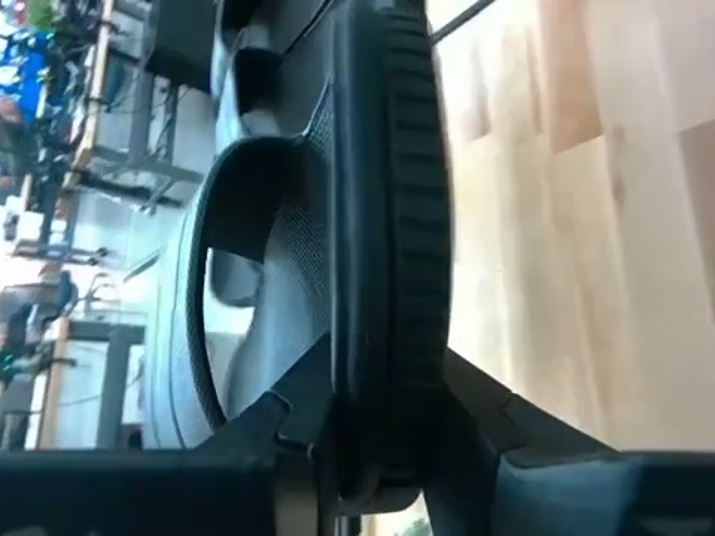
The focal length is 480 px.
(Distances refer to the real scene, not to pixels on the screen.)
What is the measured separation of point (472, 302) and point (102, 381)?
299.0 cm

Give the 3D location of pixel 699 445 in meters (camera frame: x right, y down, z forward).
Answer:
(0.200, 0.104, 0.286)

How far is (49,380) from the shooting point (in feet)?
8.75

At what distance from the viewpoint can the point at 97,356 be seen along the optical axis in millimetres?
2888

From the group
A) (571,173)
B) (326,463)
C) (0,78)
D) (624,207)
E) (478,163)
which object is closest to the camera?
(326,463)

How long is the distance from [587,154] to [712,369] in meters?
0.17

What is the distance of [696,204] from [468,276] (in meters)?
0.18

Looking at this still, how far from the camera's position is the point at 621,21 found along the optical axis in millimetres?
364

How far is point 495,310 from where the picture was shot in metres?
0.41

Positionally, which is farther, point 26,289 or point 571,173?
point 26,289

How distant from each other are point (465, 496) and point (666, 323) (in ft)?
0.99

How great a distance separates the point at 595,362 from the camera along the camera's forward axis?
0.34m

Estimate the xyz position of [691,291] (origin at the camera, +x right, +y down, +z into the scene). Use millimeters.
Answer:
(205, 14, 301)

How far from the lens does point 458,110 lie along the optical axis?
0.48 meters

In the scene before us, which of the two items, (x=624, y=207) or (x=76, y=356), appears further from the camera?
(x=76, y=356)

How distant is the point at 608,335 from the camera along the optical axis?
33.6 centimetres

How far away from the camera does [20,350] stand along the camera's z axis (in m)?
2.88
